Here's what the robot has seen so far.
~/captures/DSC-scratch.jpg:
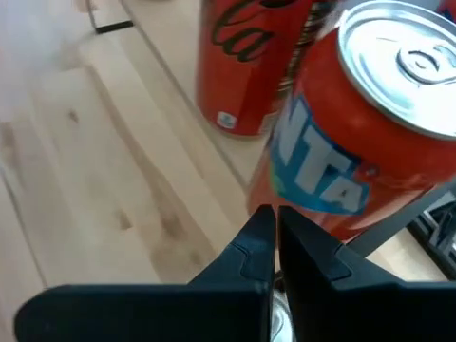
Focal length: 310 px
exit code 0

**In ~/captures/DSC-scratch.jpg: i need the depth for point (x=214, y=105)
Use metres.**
Estimated at 0.188 metres.

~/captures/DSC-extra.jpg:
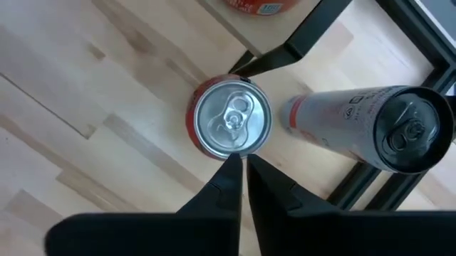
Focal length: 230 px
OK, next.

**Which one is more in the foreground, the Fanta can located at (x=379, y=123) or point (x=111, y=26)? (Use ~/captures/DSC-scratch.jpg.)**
The Fanta can located at (x=379, y=123), by the look of it.

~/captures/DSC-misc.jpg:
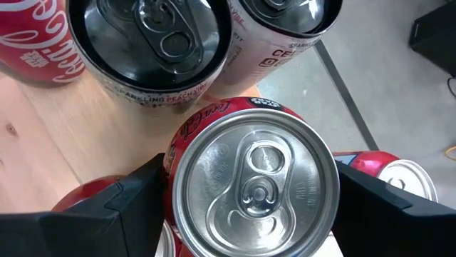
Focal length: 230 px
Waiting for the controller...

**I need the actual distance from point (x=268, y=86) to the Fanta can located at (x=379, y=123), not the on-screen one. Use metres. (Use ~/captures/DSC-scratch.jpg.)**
Somewhere around 0.084 metres.

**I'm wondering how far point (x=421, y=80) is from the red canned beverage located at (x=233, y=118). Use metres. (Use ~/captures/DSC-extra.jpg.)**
About 0.306 metres, straight-line.

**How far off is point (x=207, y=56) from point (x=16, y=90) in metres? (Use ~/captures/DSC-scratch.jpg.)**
Close to 0.319 metres.

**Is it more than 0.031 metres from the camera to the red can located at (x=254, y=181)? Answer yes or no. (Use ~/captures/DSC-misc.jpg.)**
Yes

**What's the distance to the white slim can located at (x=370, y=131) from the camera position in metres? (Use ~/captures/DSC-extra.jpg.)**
The white slim can located at (x=370, y=131) sits about 0.138 metres away.

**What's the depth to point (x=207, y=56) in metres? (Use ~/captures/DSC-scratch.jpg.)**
0.164 metres or so.

